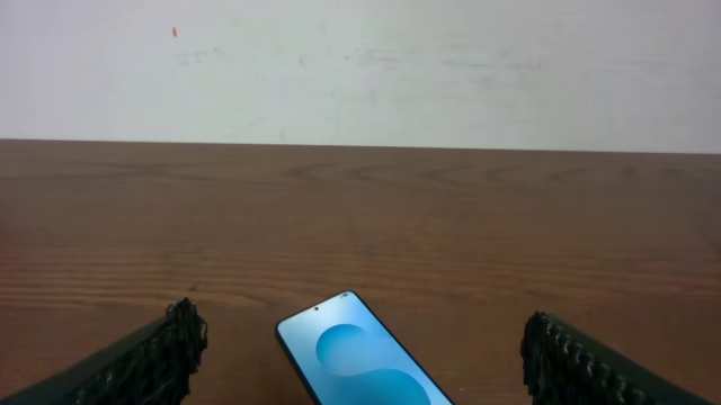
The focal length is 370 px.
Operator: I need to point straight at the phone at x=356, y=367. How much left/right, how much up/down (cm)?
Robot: Left: 0 cm / down: 15 cm
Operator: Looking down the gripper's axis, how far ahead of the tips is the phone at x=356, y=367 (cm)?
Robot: 11 cm
